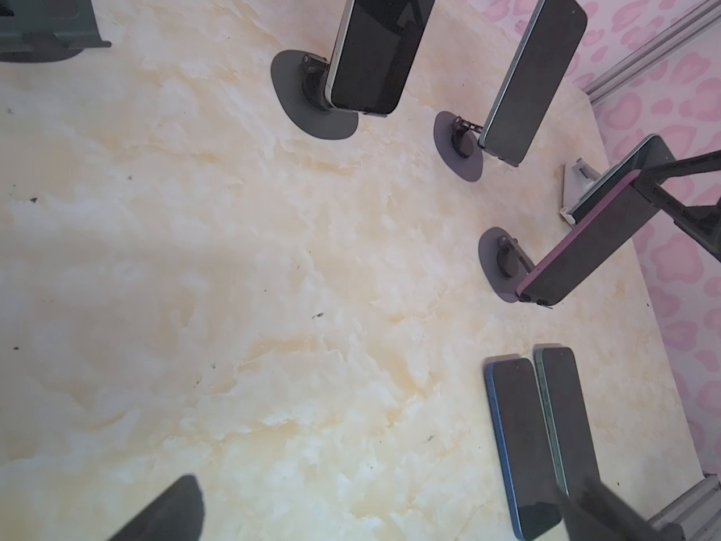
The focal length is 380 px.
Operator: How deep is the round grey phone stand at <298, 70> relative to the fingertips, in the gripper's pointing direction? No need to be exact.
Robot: It's 32 cm.
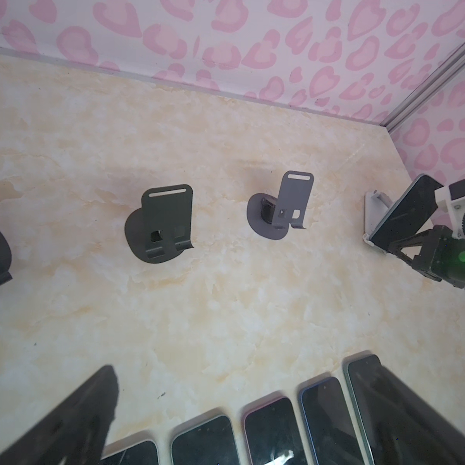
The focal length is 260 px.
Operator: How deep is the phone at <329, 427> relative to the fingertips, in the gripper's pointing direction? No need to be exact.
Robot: It's 14 cm.
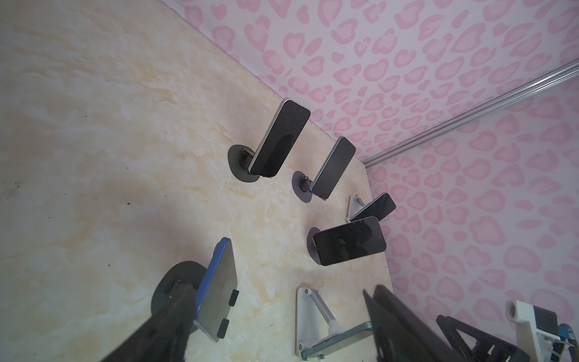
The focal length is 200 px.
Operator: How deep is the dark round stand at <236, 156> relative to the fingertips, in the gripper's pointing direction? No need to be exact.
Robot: It's 35 cm.
